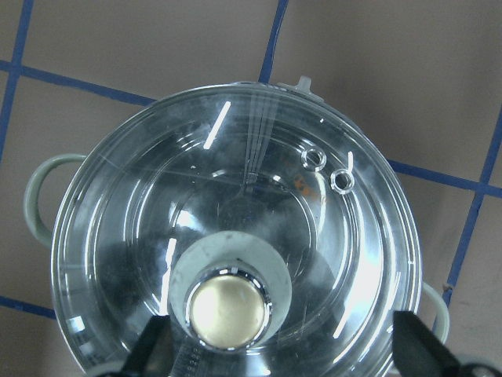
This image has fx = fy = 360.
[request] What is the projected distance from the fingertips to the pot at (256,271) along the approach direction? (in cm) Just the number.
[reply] 2.6
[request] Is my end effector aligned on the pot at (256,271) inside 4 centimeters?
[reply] Yes.
